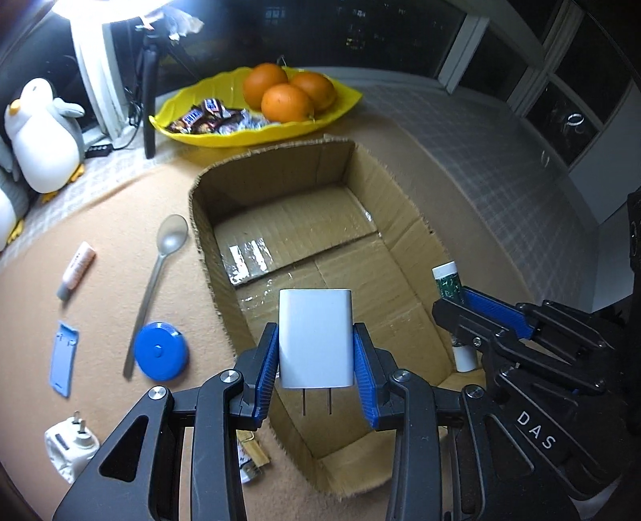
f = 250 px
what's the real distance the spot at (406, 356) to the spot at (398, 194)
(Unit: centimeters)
14.5 cm

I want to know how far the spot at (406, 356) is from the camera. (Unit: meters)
0.198 m

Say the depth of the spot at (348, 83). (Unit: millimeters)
441 mm

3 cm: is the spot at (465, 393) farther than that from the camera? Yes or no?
Yes

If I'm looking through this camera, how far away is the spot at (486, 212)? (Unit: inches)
12.5 in

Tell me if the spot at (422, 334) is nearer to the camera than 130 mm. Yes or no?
No

